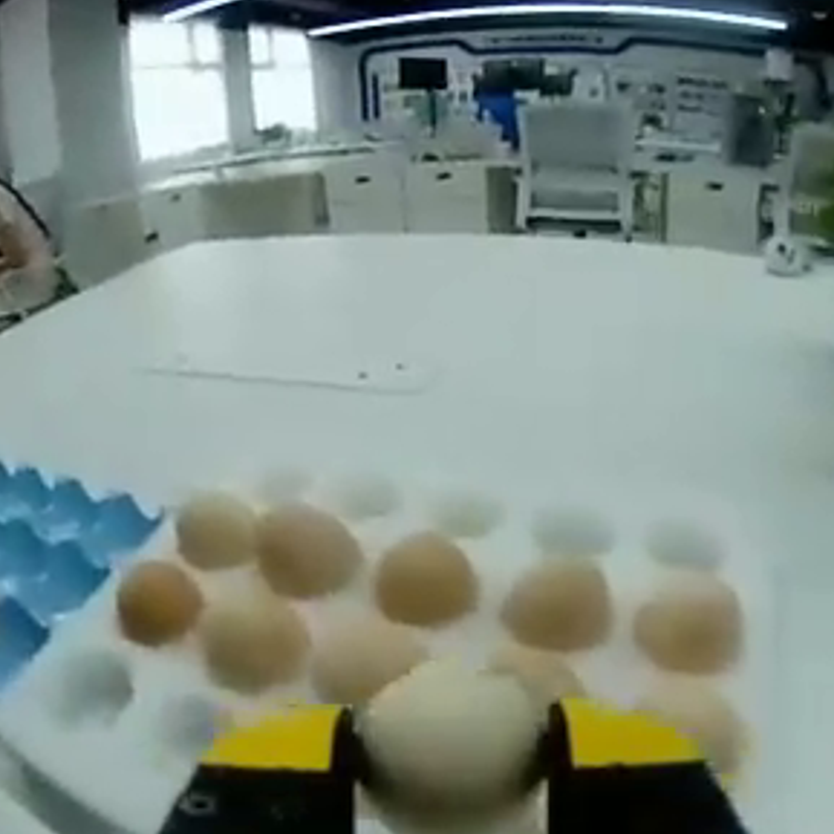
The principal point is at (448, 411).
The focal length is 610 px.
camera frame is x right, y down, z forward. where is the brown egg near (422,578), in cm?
(-1.1, 5.9, 22.8)

